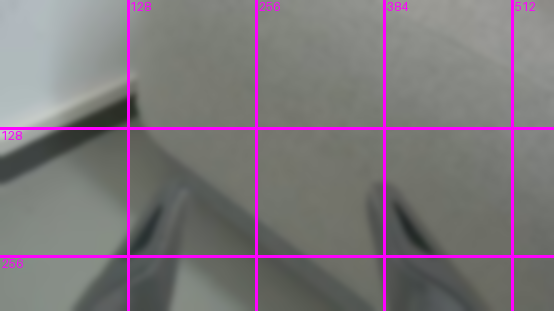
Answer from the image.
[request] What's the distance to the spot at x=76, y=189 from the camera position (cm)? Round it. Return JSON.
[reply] {"value_cm": 48}
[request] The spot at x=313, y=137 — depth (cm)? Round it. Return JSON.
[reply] {"value_cm": 32}
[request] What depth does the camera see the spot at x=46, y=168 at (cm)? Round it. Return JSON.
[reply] {"value_cm": 49}
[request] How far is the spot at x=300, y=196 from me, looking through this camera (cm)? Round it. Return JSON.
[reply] {"value_cm": 35}
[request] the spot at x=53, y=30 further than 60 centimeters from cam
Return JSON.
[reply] {"value": false}
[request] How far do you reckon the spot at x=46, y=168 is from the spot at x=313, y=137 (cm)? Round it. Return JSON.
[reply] {"value_cm": 34}
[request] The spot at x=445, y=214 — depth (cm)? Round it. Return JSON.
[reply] {"value_cm": 28}
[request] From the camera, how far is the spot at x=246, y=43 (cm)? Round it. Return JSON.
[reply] {"value_cm": 32}
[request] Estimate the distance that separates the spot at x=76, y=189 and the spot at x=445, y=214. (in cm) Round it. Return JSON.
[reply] {"value_cm": 38}
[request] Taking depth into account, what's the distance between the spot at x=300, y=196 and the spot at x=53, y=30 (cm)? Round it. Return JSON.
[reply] {"value_cm": 30}
